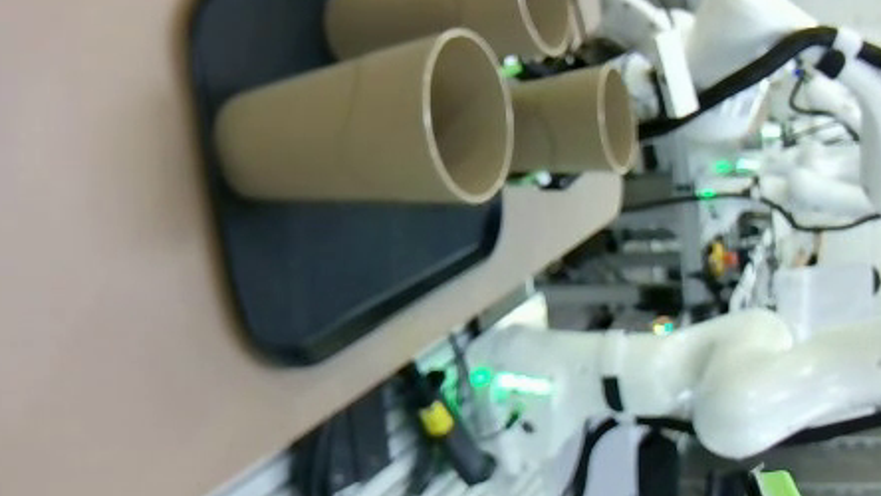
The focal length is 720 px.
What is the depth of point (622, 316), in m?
2.760
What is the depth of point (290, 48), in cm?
46.0
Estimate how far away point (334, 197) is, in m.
0.380
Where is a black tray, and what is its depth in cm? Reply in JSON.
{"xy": [320, 272], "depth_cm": 48.5}
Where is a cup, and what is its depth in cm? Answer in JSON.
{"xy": [399, 124], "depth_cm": 32.3}
